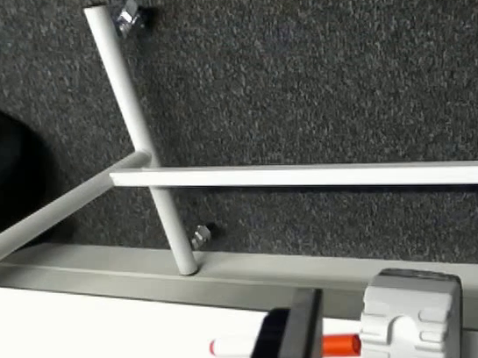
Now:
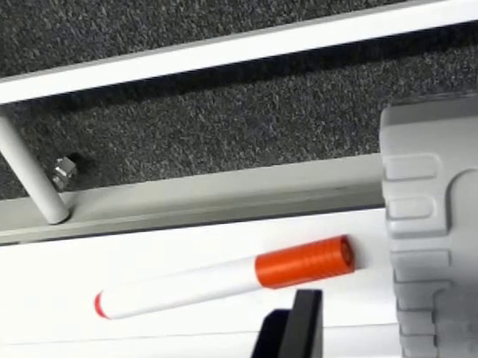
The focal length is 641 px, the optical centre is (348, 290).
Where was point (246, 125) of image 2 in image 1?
[347, 224]
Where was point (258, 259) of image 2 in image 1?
hidden
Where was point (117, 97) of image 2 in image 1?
[252, 187]
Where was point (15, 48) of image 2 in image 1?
[187, 141]
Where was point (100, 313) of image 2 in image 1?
[203, 352]
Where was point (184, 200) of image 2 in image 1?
[287, 275]
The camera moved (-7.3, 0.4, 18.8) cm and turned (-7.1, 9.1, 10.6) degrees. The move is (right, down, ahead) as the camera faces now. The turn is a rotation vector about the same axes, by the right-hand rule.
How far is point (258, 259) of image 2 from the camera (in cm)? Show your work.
Match in image 1: hidden, so can't triangulate
Estimated depth ~ 28.2 cm
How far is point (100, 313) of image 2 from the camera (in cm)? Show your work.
Match in image 1: (203, 352)
Lens distortion: small
Without the rotation = (203, 352) rotated by (7.1, -9.1, -10.6) degrees = (100, 310)
Parallax in y = 310 - 313 = -3 px, too small to triangulate
Estimated depth ~ 30.6 cm
